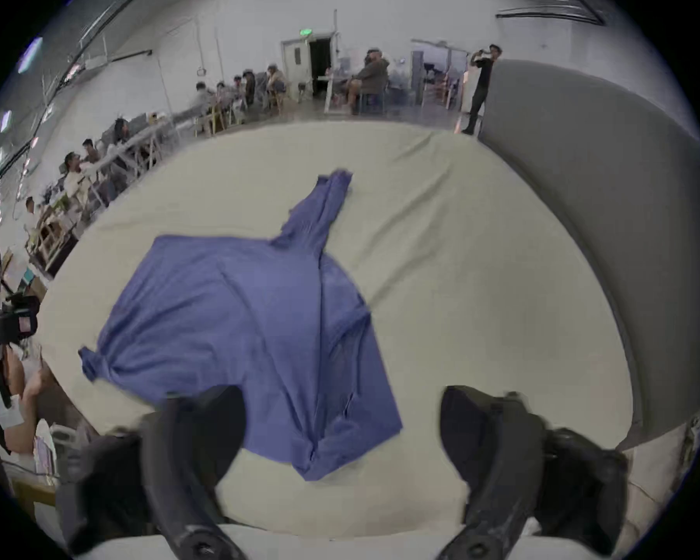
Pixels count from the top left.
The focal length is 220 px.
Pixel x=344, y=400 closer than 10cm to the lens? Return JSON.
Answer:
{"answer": false}
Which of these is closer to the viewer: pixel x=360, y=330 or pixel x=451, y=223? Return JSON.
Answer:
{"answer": "pixel x=360, y=330"}
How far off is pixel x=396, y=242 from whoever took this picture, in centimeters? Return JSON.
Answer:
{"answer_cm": 37.5}
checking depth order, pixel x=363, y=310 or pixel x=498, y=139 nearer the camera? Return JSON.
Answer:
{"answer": "pixel x=363, y=310"}
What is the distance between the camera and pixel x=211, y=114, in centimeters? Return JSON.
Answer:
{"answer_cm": 316.0}
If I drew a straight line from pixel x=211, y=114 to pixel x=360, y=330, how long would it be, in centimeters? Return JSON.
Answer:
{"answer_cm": 541.8}
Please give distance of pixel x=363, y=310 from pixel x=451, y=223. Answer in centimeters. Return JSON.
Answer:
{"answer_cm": 28.6}
